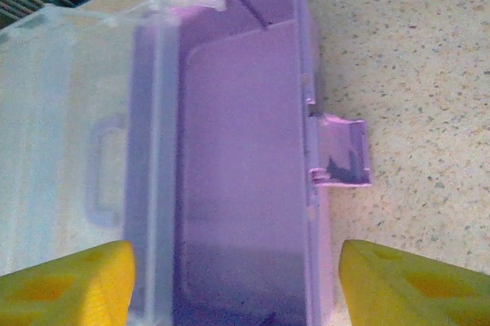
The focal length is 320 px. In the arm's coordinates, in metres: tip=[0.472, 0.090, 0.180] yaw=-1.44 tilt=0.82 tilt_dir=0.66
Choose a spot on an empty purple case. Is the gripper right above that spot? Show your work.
Empty purple case: pixel (247, 168)
Going straight down, the gripper lands at: (320, 233)
Gap right in the image ~ -0.077 m
Gap up in the image ~ 0.049 m
Image right, in the arm's axes = (cos(yaw), sin(yaw)) = (cos(-1.44), sin(-1.44)) = (0.130, -0.991)
Image up, in the arm's axes = (-sin(yaw), cos(yaw)) = (0.991, 0.130)
Move = gap right * image right + gap up * image up = -0.077 * (0.130, -0.991) + 0.049 * (0.991, 0.130) = (0.039, 0.083) m
Goal = tip + move = (0.472, 0.090) + (0.039, 0.083) = (0.511, 0.173) m
Distance to move = sqrt(0.039**2 + 0.083**2) = 0.092 m
Lined up (within 0.02 m)? 0.092 >= 0.02, so no
